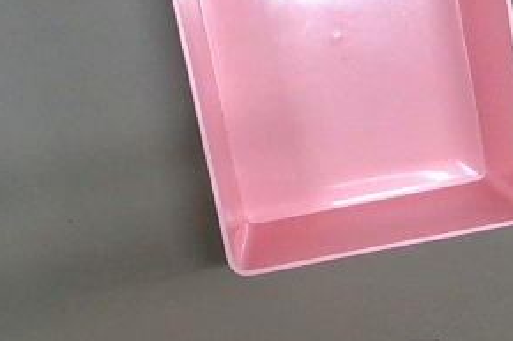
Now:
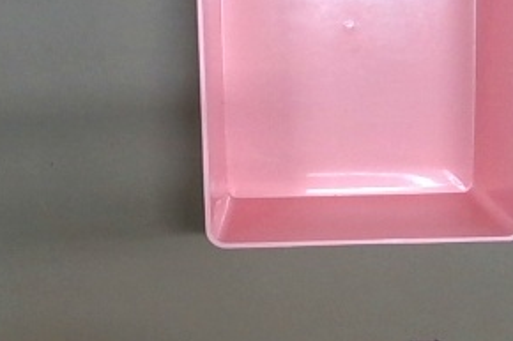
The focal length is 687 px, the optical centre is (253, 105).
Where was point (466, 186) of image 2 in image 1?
[480, 174]
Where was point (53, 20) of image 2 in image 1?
[48, 80]
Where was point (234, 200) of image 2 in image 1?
[253, 226]
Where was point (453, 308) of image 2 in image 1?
[490, 297]
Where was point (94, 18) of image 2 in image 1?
[87, 71]
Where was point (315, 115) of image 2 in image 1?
[319, 129]
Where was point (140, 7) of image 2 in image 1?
[130, 53]
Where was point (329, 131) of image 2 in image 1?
[335, 142]
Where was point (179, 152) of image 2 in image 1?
[191, 188]
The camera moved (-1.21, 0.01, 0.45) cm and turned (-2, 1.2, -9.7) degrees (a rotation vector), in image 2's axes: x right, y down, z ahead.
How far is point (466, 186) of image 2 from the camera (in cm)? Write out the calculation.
In image 1: (480, 174)
Lens distortion: small
Without the rotation = (480, 174) rotated by (2, -1.2, 9.7) degrees = (451, 185)
Shift in x = 451 - 466 = -15 px
Pixels from centre = 451 - 253 = 198 px
Depth = (focal length × move right - pixels from centre × move ahead) / shift = (687 × (-1.21) - 198 × 0.45) / (-15) = (-831.27 - 89.1) / (-15) = -920.37 / (-15) = 61.4 cm
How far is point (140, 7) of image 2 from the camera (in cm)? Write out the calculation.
In image 1: (130, 53)
Lens distortion: small
Without the rotation = (130, 53) rotated by (2, -1.2, 9.7) degrees = (127, 7)
Shift in x = 127 - 140 = -13 px
Pixels from centre = 127 - 253 = -126 px
Depth = (focal length × move right - pixels from centre × move ahead) / shift = (687 × (-1.21) - (-126) × 0.45) / (-13) = (-831.27 - (-56.7)) / (-13) = -774.57 / (-13) = 59.6 cm
